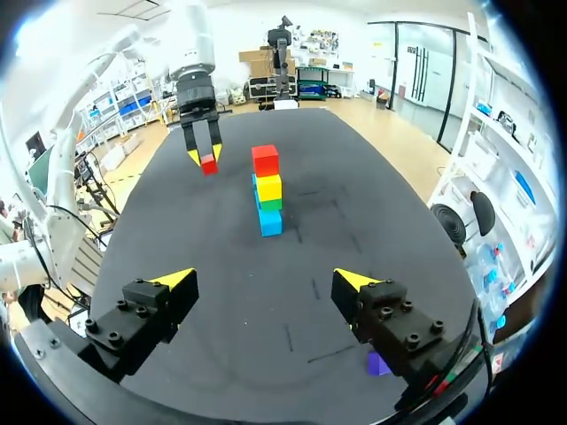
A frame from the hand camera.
Measure how far the surface at (240, 50) and the surface at (267, 354) are from each other. In centimetres, please.
=> Somewhere around 436.3 cm.
Which one is closer up, the surface at (278, 273) or the surface at (267, 354)?
=> The surface at (267, 354), by the look of it.
Depth reading at the surface at (369, 138) (centimetres)?
=> Depth: 215.2 cm.
What depth does the camera see the surface at (344, 235) at (centimetres)?
=> 27.5 cm from the camera.
Who is nearer to the camera, the surface at (225, 320) or the surface at (408, 105)?
=> Looks like the surface at (225, 320).
The surface at (240, 50) closer than 500 cm to the lens? (yes/no)
=> yes
Can you measure the surface at (369, 138) to the surface at (278, 273) (centimetres)?
=> Close to 252.2 cm.
Using depth, how far is the surface at (344, 235) from the surface at (225, 320) (centimetres)?
=> Straight line: 21.1 cm.
